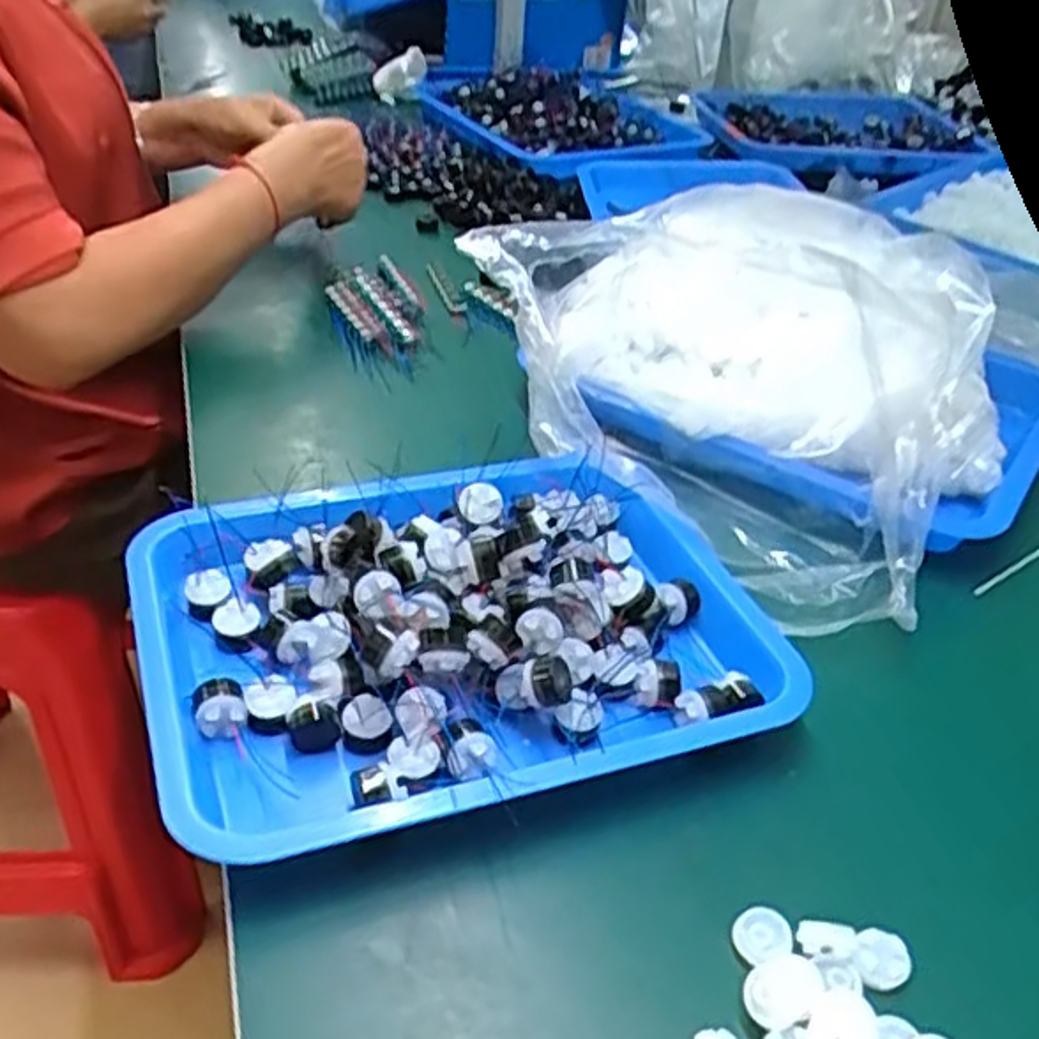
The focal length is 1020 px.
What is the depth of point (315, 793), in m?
0.457
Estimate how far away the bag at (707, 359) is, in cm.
61.7
